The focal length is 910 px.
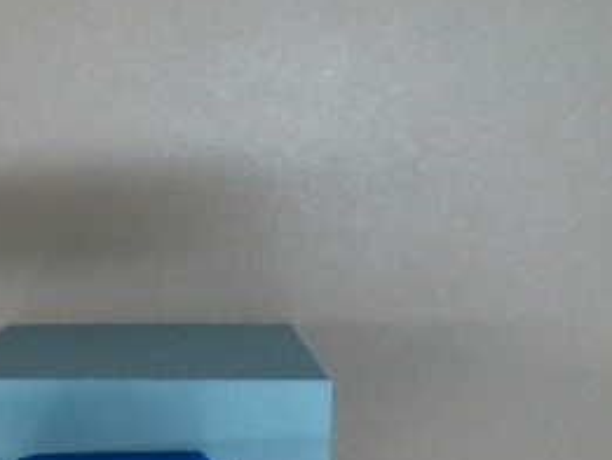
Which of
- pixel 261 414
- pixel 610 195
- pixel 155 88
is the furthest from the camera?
pixel 610 195

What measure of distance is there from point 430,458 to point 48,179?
5.83 inches

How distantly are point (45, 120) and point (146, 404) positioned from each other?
111 mm

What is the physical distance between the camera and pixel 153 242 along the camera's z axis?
27.6 cm

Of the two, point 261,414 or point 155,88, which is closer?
point 261,414

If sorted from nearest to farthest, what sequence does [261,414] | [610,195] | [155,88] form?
[261,414]
[155,88]
[610,195]

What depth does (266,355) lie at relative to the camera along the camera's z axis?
231 mm

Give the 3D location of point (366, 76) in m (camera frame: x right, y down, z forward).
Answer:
(0.017, -0.046, 0.285)

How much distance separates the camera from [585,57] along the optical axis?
29.4 cm

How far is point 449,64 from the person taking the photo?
288 mm

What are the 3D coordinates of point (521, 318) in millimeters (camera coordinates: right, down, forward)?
(66, 28, 292)

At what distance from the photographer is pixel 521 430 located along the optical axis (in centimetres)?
29.3

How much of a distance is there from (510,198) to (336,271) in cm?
5.7

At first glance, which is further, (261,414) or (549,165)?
(549,165)

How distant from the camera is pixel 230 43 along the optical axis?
0.28 metres

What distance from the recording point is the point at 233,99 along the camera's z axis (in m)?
0.28

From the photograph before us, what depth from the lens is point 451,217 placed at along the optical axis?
0.948 ft

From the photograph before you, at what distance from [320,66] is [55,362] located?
12.4 centimetres

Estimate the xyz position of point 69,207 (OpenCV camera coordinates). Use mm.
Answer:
(-73, -7, 273)

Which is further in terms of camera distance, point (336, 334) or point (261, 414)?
point (336, 334)

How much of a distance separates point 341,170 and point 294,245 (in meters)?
0.03

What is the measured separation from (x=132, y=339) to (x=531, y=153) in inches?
5.28

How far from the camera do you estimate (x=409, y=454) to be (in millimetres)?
288
